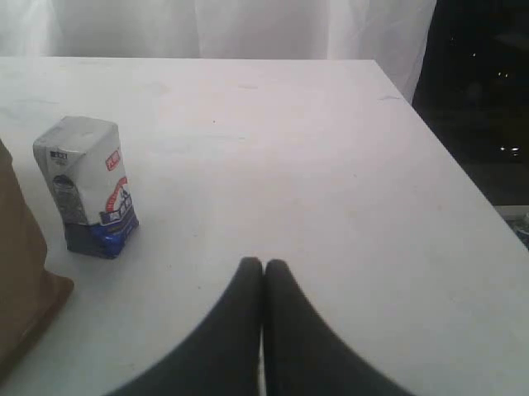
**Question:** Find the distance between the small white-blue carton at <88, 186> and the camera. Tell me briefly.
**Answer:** Roughly 29.5 cm from the viewpoint.

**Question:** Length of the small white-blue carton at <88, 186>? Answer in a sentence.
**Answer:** It's about 11.5 cm long.

